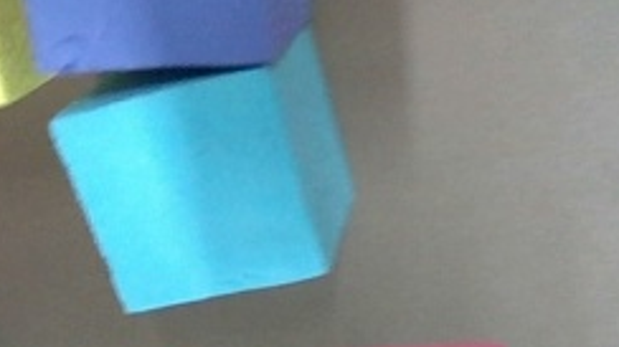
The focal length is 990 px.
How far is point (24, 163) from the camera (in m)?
0.326
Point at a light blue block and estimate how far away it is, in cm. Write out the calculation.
Position in the image: (209, 178)
Opposite edges: (180, 74), (236, 290)
Span in pixels = √((236 − 180)² + (290 − 74)²) = 223 px
Actual span ≈ 6.1 cm
Distance from the camera = focal length × actual span / span in pixels = 990 × 6.1 / 223 = 27.1 cm
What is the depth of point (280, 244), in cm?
26.5
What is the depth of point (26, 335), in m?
0.353
